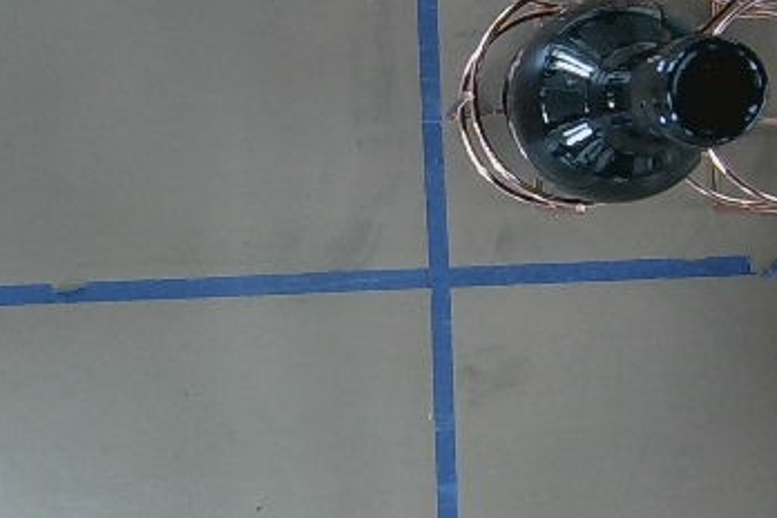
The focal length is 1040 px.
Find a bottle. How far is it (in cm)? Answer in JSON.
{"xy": [617, 94], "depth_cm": 31.4}
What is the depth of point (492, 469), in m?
0.509
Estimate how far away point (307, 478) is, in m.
0.508
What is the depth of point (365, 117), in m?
0.509
